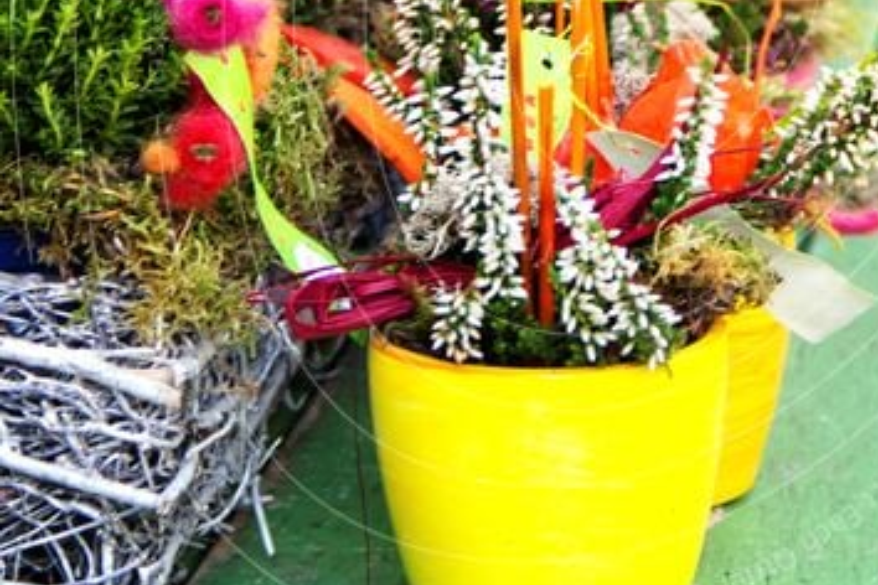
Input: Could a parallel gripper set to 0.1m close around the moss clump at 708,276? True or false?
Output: true
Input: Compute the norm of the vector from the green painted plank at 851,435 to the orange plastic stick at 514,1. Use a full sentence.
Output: The green painted plank at 851,435 and the orange plastic stick at 514,1 sit about 0.30m from each other.
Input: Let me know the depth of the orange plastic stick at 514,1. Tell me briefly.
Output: The orange plastic stick at 514,1 sits 1.36m from the camera.
